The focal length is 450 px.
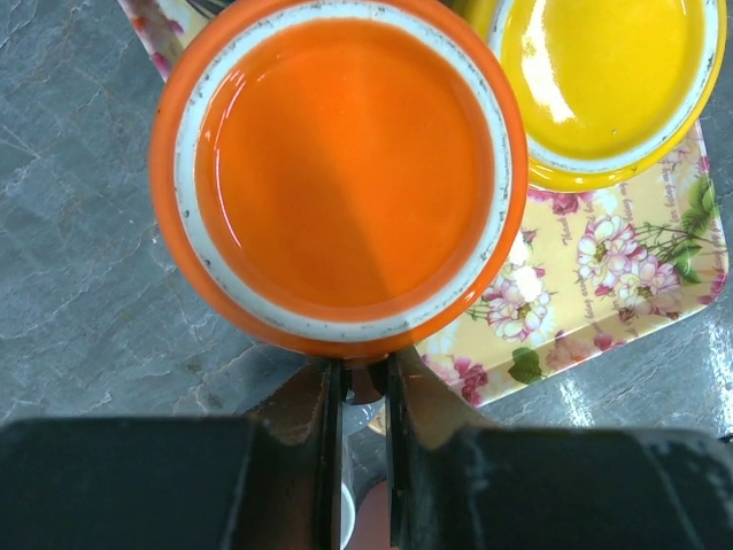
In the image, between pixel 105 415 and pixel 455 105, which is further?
pixel 105 415

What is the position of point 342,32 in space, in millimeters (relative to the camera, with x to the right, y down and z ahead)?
(-5, -48, 88)

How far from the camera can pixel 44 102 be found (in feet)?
0.69

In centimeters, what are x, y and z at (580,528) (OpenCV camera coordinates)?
(1.4, 1.7, 2.9)

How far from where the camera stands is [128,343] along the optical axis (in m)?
0.25

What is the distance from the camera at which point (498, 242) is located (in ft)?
0.32

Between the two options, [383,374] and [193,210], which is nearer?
[193,210]

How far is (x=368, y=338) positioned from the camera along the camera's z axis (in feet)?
0.33

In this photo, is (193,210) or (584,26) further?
(584,26)

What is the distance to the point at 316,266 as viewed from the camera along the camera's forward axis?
100mm

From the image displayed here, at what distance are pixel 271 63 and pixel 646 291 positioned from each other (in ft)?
0.79

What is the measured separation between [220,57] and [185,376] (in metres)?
0.21

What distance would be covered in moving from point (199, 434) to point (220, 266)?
0.217 ft

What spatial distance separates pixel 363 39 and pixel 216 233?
49 millimetres

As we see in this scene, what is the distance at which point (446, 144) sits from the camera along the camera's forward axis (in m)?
0.10

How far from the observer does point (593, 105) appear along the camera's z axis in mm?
135

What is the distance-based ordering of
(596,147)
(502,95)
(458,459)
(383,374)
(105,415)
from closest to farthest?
(458,459) → (502,95) → (383,374) → (596,147) → (105,415)

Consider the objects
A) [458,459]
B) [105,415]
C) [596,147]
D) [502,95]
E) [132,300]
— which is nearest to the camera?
[458,459]

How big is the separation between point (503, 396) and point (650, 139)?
175mm

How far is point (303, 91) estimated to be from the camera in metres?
0.09

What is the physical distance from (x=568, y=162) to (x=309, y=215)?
0.288ft

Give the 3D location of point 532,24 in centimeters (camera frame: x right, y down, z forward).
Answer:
(4.7, -7.1, 12.5)

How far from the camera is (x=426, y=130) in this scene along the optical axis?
3.71 inches
